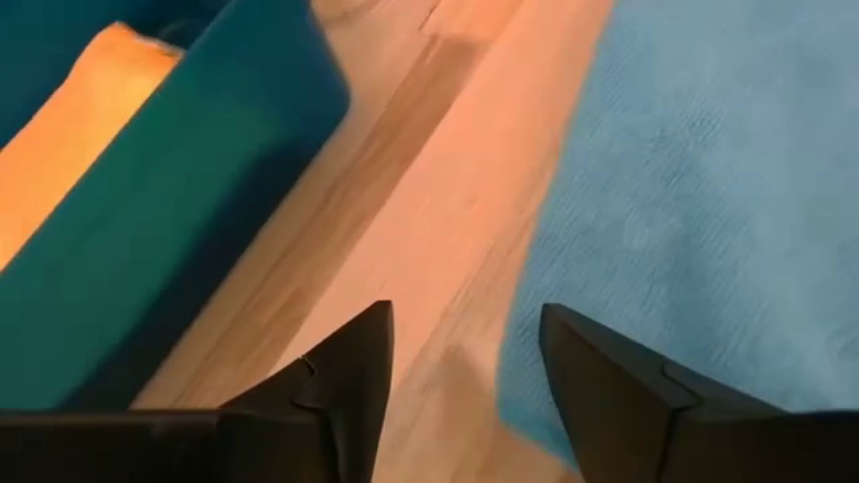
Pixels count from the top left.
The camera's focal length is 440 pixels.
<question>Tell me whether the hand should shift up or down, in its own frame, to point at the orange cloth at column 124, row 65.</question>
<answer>Up</answer>
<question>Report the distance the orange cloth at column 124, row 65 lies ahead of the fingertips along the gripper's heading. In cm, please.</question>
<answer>13.5 cm</answer>
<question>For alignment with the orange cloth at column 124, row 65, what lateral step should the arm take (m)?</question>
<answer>Left 0.164 m</answer>
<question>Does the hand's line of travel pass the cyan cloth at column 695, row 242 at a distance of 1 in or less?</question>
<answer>No</answer>
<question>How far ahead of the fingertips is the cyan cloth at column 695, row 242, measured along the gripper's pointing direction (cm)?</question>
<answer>2.1 cm</answer>
